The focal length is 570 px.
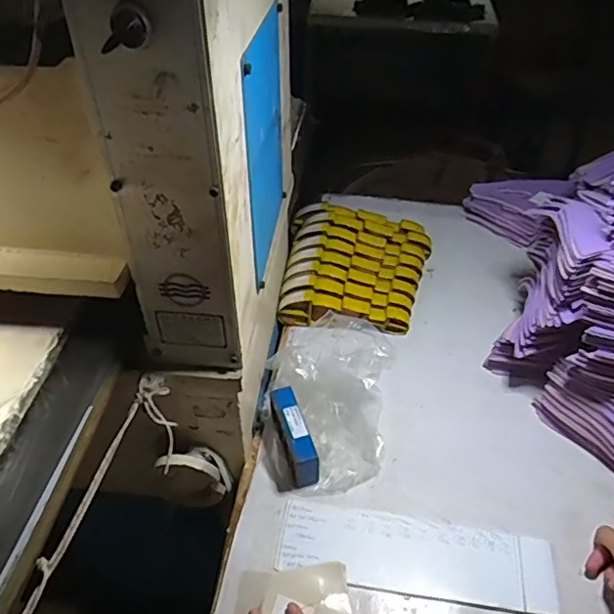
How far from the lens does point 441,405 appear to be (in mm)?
853

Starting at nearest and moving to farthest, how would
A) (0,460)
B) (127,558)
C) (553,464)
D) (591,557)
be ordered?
(0,460) → (591,557) → (553,464) → (127,558)

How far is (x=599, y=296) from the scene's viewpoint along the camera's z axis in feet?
2.247

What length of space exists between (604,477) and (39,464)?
690 millimetres

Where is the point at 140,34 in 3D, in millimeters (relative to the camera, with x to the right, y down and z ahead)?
(-117, -191, 404)

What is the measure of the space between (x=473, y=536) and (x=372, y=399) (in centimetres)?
21.7

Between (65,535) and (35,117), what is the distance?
38.2cm

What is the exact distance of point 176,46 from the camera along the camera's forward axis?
423mm

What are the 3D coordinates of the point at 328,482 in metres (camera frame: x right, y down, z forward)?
(0.028, 0.236, 0.762)

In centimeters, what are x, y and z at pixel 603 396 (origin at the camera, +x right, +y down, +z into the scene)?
(39.3, 11.9, 75.4)

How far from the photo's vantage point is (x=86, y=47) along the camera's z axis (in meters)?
0.431

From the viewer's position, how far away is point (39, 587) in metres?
0.495

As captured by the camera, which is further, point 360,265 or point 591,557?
point 360,265

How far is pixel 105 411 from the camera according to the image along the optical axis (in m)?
0.599

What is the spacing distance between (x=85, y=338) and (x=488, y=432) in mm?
564

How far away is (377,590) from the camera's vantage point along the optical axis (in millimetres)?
649

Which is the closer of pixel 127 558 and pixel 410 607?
pixel 410 607

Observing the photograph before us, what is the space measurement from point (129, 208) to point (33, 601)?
35.4 cm

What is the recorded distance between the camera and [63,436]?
548 millimetres

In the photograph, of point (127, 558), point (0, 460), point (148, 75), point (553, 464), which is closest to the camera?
point (148, 75)

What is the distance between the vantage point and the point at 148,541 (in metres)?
0.997

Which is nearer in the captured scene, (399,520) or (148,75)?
(148,75)

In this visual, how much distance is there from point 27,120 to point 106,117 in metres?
0.093
